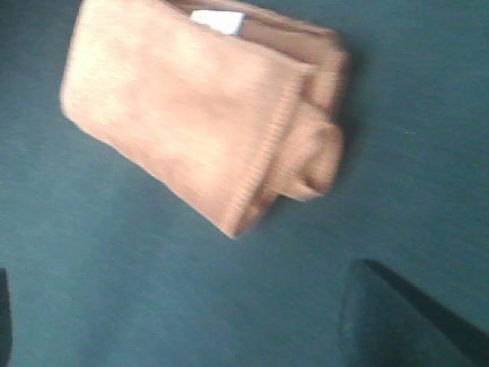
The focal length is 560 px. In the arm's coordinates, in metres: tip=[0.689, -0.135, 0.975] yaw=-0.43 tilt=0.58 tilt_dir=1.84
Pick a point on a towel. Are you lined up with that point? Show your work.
Towel: at (223, 115)
Where the gripper would land: (313, 238)
Error right in the image ≈ -0.045 m
Error up in the image ≈ 0.070 m
Image right, in the arm's axes = (cos(yaw), sin(yaw)) = (cos(-0.43), sin(-0.43)) = (0.909, -0.417)
Image up, in the arm's axes = (-sin(yaw), cos(yaw)) = (0.417, 0.909)
Move = error right × image right + error up × image up = -0.045 × (0.909, -0.417) + 0.070 × (0.417, 0.909) = (-0.012, 0.082) m
Target = tip + move = (0.689, -0.135) + (-0.012, 0.082) = (0.677, -0.053) m
Distance to move = √((-0.012)² + 0.082²) = 0.083 m
Lined up (within 0.02 m)? 0.083 ≥ 0.02, so no
